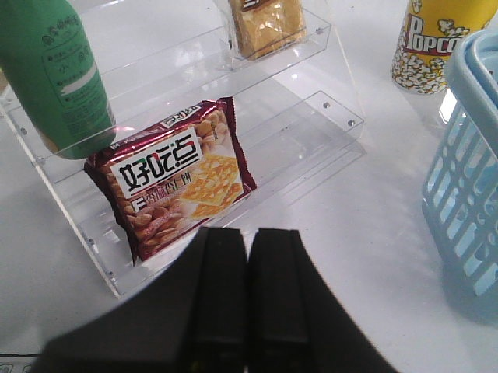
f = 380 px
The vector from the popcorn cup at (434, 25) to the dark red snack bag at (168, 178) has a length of 39 cm.
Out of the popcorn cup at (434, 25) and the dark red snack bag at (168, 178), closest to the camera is the dark red snack bag.
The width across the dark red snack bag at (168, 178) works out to 14 cm.
